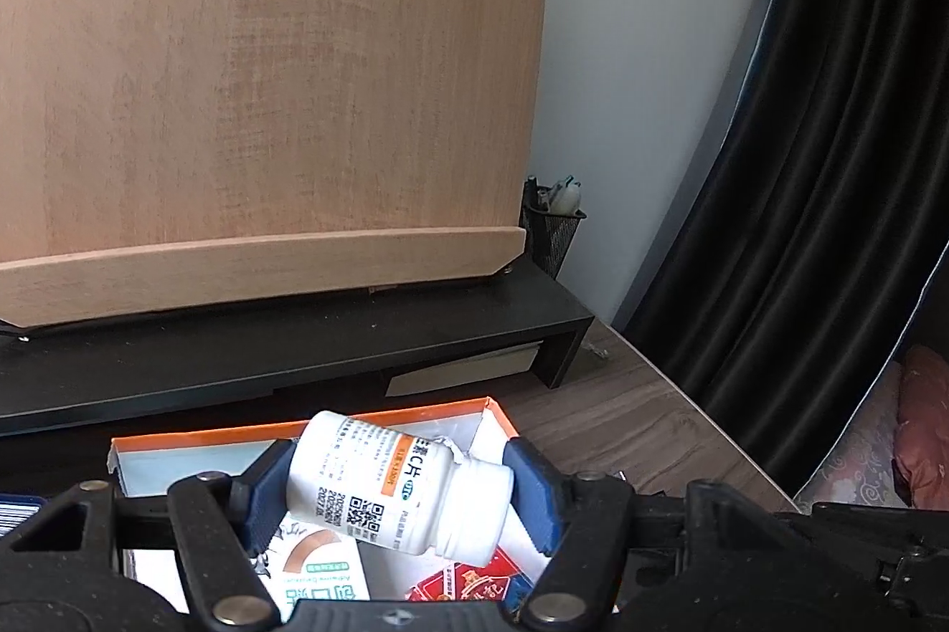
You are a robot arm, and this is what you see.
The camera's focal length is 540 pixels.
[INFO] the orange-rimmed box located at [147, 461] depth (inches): 10.1
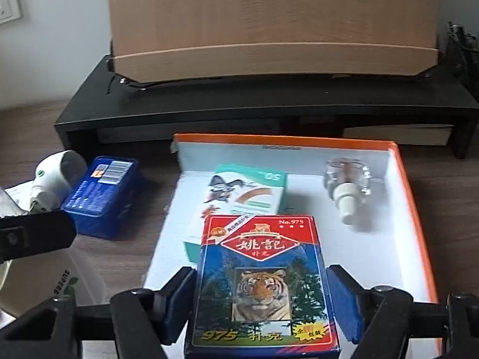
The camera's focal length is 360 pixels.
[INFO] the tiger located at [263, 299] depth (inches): 5.1
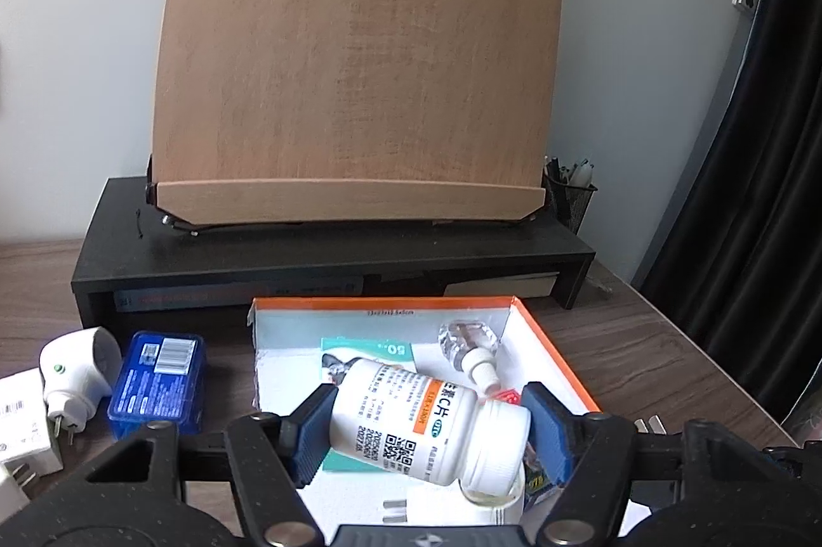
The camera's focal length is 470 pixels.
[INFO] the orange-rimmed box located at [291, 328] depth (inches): 14.4
